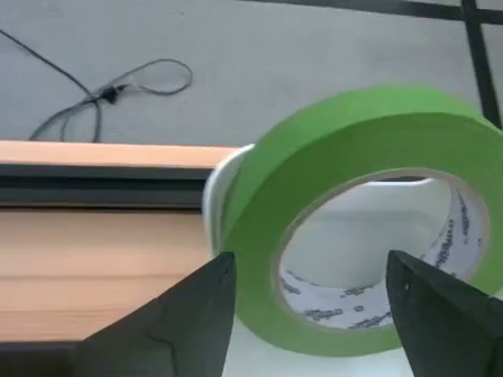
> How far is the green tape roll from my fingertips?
1.7 inches.
